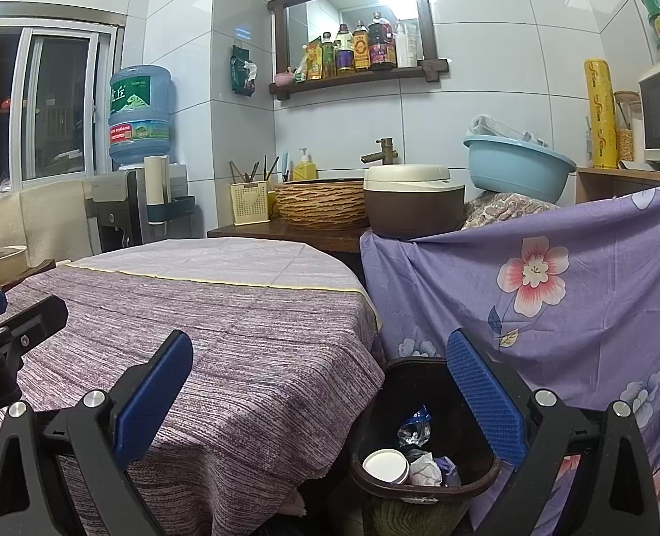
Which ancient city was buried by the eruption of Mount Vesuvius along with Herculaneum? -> Pompeii was buried by the eruption in AD 79.
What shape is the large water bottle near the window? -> The large water bottle is roughly cylindrical.
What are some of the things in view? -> A water bottle, a mirror, a tap, a basin, a bin and cloths
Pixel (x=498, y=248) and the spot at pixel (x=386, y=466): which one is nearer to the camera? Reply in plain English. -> Measured from the camera, the closer of pixel (x=498, y=248) and the spot at pixel (x=386, y=466) is the spot at pixel (x=386, y=466).
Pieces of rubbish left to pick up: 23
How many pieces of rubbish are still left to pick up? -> There are 23 pieces of rubbish left to pick up.
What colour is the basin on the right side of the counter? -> Light blue
